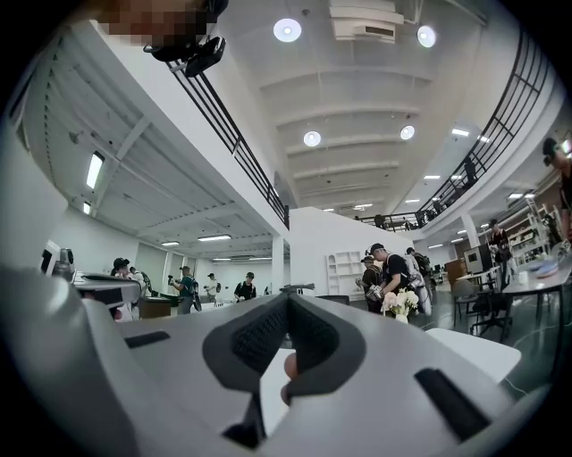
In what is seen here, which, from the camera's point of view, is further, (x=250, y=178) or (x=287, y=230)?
(x=287, y=230)

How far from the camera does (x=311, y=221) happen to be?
184.72 inches

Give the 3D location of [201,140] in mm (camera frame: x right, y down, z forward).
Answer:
(-977, -987, 1216)

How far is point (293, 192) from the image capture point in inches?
264.14

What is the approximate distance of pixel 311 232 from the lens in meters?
4.538

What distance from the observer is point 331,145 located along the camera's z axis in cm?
520.0

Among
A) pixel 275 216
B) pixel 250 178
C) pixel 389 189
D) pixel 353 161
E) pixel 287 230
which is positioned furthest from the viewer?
pixel 389 189

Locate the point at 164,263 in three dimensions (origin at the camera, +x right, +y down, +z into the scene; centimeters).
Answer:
(-609.6, 179.3, 520.1)

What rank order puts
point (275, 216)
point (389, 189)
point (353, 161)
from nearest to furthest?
point (275, 216) < point (353, 161) < point (389, 189)

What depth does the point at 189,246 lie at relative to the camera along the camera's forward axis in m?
5.342

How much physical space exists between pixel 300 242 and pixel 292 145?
4.263 metres

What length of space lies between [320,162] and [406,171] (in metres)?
4.724

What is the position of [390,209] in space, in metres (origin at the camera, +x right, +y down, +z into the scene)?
(7.233, -1.304, 8.191)

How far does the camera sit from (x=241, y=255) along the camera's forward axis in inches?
257.05

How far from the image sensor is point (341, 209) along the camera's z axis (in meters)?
9.230

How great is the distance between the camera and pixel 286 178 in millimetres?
5459

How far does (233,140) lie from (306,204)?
24.670ft

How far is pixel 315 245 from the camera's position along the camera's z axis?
14.145 ft

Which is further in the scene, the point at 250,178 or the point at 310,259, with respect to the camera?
the point at 310,259

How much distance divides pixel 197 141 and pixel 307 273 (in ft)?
13.353

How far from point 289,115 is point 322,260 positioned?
5237 mm

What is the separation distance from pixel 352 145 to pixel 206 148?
6134 millimetres

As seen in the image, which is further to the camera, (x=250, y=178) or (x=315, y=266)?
(x=315, y=266)
